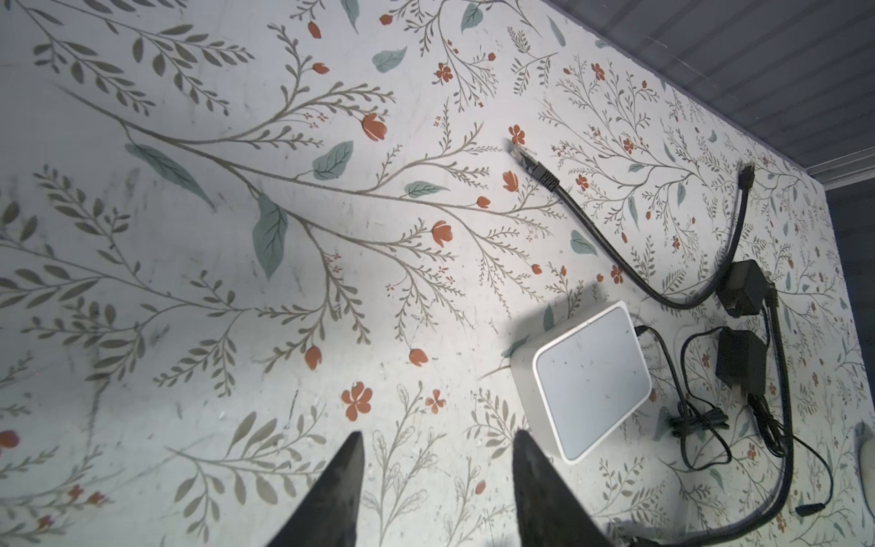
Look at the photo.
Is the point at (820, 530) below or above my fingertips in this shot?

The point at (820, 530) appears below the fingertips in the shot.

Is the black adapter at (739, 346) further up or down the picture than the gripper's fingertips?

The black adapter at (739, 346) is further up in the picture.

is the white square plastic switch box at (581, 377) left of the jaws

no

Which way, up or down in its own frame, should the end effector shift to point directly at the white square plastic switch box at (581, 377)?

Go down.

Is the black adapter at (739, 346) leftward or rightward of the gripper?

Easy: right.

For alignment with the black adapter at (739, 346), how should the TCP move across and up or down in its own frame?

It's 0.304 m right and 0.109 m down.

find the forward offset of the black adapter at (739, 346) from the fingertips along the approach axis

0.177 m along the approach axis.

